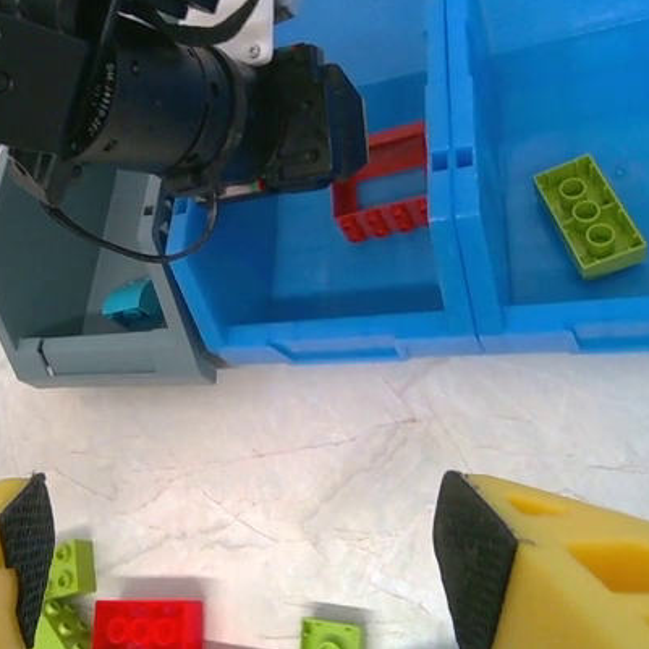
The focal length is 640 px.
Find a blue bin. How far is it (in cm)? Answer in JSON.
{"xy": [337, 337], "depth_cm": 34.3}
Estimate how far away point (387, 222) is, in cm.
40.2
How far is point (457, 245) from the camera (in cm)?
28.4
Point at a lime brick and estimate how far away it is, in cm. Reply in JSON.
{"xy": [588, 217], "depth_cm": 34.6}
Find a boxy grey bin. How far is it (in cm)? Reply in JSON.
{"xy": [96, 355], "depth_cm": 41.6}
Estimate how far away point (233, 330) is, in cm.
37.1
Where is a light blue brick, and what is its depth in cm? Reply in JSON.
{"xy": [135, 303], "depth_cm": 44.7}
